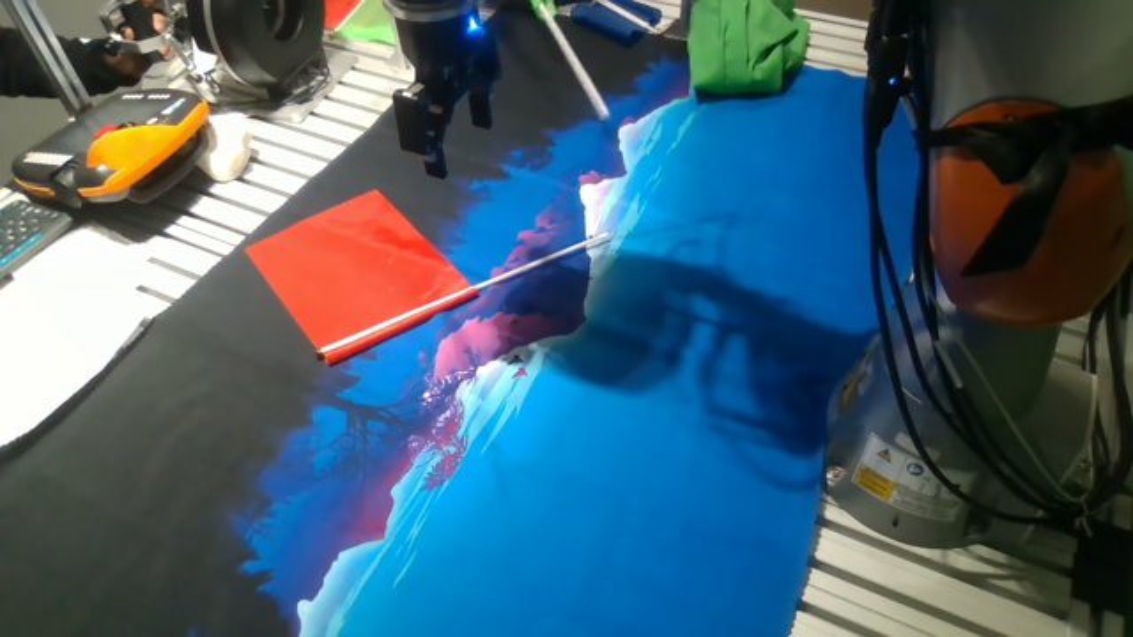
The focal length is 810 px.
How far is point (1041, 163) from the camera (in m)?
0.458
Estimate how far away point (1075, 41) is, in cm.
43.3
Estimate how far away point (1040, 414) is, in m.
0.642
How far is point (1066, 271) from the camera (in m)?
0.472
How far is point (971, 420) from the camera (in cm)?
64.7
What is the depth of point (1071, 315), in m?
0.484
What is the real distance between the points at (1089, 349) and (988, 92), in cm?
17.2
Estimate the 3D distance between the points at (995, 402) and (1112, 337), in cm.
15.4
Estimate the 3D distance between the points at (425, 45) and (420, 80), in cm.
4.0
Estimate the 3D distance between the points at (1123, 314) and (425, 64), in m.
0.556
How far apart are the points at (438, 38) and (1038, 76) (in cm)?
45.6
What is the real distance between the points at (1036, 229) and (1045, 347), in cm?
8.2
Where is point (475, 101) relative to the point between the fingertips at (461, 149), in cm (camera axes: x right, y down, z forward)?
1.4, -5.0, 0.5
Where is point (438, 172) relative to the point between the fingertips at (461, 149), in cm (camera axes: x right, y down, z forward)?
-1.7, 3.0, -3.9
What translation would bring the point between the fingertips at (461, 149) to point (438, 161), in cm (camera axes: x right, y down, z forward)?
-1.6, 2.1, -4.5
